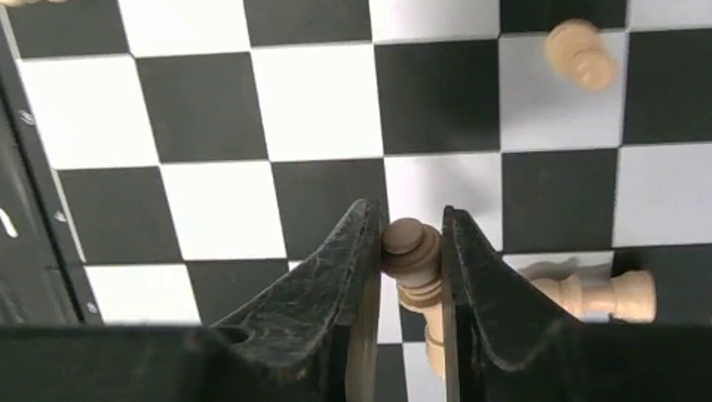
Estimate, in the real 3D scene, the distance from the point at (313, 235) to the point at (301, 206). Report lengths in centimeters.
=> 1.1 cm
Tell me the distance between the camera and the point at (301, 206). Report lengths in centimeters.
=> 20.9 cm
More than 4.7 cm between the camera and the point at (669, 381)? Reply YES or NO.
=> NO
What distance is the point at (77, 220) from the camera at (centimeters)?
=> 22.4 cm
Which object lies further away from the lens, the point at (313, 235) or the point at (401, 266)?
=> the point at (313, 235)
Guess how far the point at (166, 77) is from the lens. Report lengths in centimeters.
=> 19.4 cm
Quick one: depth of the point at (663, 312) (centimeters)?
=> 21.0 cm
